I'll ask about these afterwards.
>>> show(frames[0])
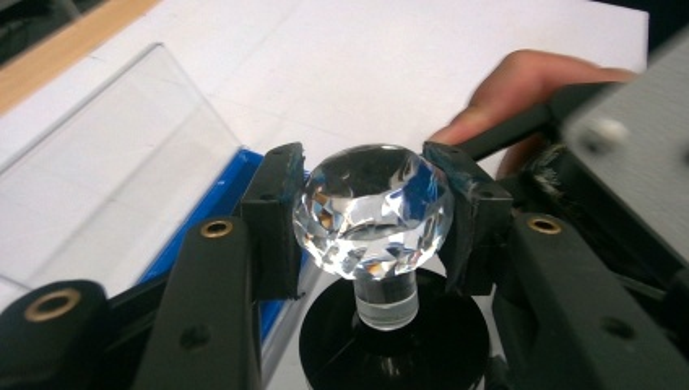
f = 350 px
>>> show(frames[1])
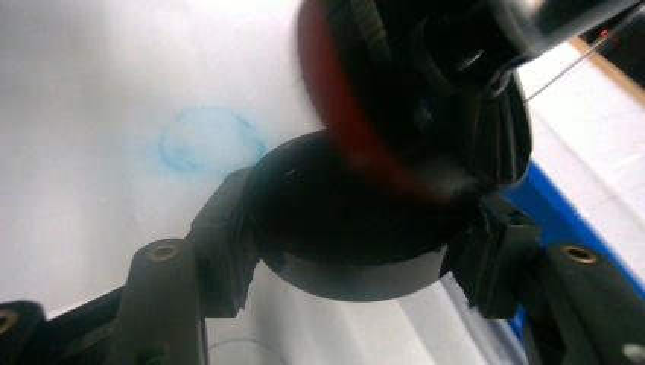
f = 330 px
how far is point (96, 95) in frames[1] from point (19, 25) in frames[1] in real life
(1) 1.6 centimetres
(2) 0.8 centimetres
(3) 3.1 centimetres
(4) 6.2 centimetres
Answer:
4
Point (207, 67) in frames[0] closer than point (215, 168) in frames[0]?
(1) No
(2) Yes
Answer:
1
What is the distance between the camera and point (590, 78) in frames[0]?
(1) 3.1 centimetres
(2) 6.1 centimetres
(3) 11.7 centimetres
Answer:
3
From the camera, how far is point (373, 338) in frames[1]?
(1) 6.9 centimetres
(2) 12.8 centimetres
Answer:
2
